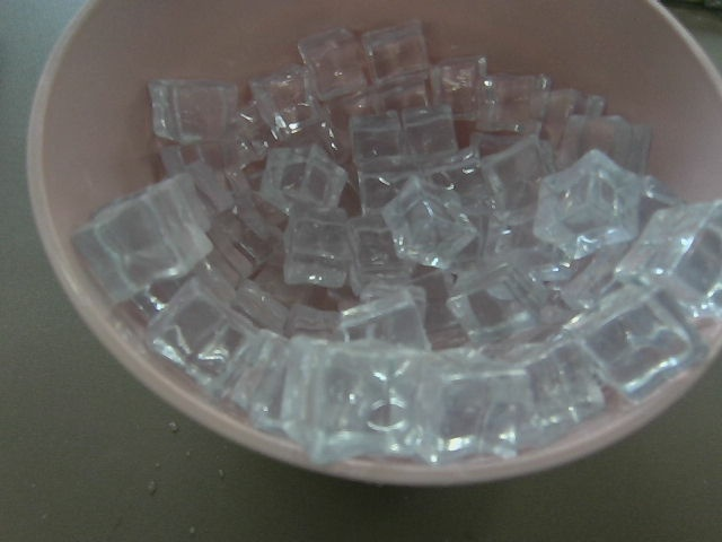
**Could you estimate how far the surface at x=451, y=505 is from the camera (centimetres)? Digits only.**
20.0

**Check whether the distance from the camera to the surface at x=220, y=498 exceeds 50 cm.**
No

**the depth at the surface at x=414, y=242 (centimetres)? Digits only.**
21.5

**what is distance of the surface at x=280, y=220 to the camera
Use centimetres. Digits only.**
21.7

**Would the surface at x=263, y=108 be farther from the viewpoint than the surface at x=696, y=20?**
No

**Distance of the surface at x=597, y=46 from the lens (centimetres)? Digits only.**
20.0

